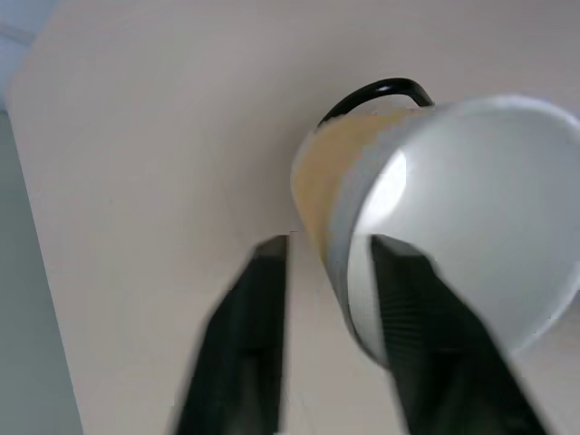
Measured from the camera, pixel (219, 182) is 37 cm away.
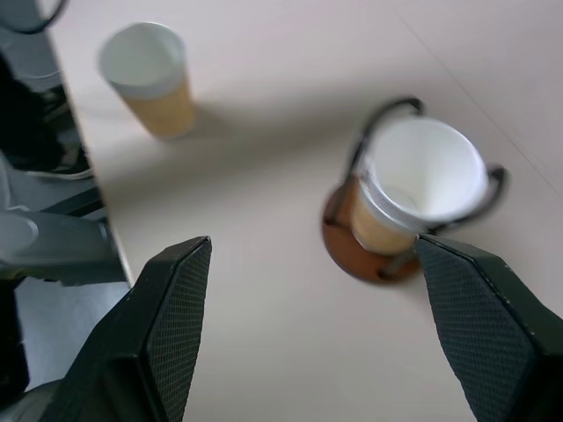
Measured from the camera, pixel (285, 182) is 34 cm away.
